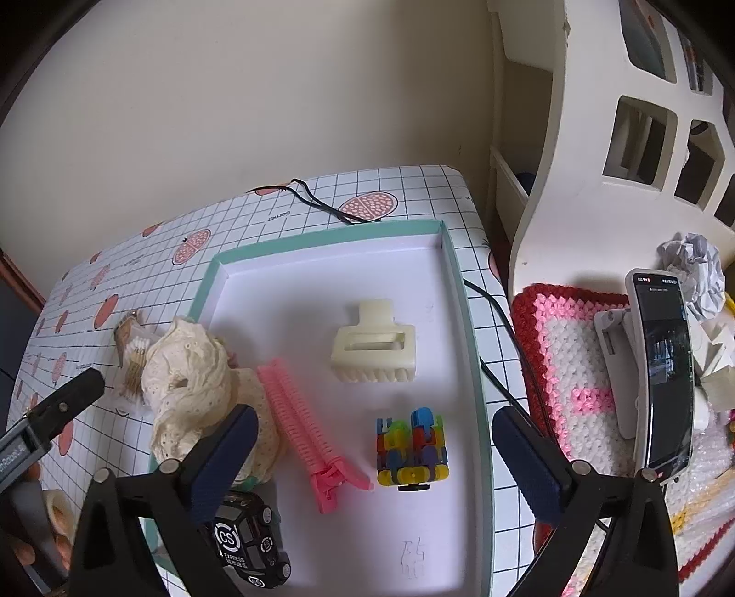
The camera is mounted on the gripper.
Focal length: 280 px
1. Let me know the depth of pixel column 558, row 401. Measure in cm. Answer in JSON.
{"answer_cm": 17.0}
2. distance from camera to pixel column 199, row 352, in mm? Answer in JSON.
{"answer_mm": 145}
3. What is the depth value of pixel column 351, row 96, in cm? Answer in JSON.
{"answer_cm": 32.2}
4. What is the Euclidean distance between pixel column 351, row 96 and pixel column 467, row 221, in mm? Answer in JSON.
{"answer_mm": 273}
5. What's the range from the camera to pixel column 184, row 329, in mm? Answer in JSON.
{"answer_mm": 151}
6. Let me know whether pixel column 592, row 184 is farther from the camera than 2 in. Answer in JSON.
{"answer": true}
